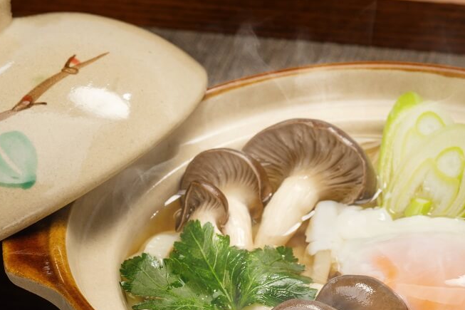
the oyster mushroom @ column 307, row 173, width
[cm] -> 4.6
Estimate depth: the oyster mushroom @ column 307, row 173. [cm] -> 44.0
